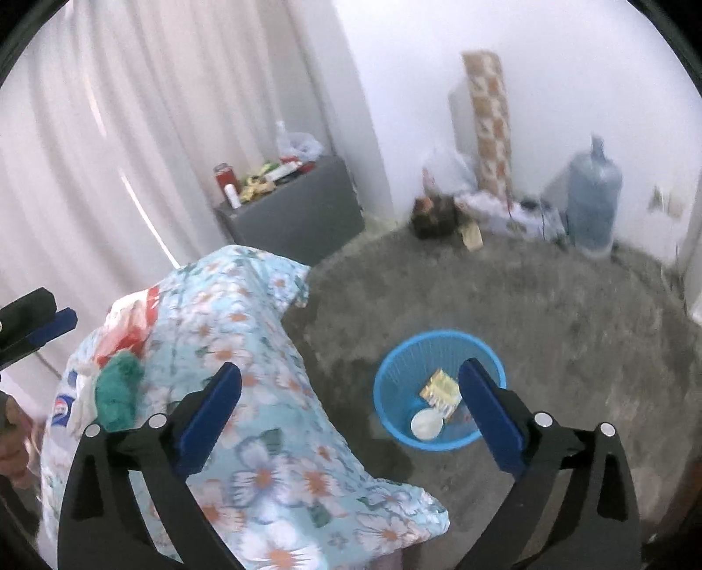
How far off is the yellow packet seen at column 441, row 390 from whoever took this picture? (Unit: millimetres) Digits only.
579
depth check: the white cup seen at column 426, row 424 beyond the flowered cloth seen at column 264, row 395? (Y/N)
Y
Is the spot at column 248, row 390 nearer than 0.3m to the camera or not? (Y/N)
Y
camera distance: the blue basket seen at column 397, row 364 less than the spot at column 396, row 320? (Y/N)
Y
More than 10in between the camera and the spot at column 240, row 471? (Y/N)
N
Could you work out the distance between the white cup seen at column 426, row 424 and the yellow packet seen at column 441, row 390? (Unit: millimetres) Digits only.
92
